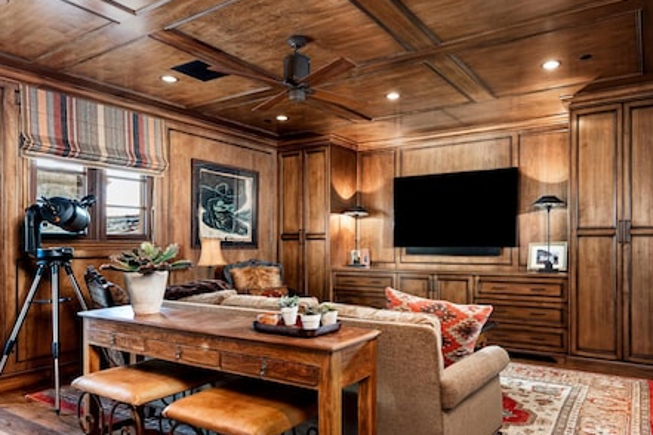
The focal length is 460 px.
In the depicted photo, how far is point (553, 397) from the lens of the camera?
11.1ft

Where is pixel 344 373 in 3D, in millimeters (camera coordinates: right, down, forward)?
(72, 615, 1778)

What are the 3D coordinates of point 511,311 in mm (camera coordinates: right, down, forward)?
(2018, 1025, 4808)

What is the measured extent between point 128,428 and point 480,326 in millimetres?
2407

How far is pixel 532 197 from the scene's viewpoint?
547 centimetres

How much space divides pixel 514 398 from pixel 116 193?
4.28 meters

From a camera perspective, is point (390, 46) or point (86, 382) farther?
point (390, 46)

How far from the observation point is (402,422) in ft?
6.70

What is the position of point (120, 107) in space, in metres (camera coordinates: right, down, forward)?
(-2.06, -1.10, 4.99)

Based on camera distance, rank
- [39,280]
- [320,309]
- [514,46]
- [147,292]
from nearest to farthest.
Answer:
1. [320,309]
2. [147,292]
3. [514,46]
4. [39,280]

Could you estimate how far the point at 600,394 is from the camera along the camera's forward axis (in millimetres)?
3435

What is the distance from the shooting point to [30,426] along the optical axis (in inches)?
126

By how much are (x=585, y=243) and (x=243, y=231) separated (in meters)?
4.07

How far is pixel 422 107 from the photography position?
5.12 metres

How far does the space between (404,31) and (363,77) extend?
0.97m

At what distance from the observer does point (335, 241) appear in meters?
6.40

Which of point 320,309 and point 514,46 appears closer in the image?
point 320,309

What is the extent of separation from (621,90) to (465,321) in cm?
336

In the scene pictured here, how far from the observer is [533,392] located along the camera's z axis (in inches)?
138

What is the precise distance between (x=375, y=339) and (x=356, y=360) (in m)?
0.17

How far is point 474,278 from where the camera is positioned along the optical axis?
505cm

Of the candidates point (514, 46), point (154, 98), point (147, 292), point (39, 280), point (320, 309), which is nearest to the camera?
point (320, 309)

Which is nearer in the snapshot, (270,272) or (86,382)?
(86,382)
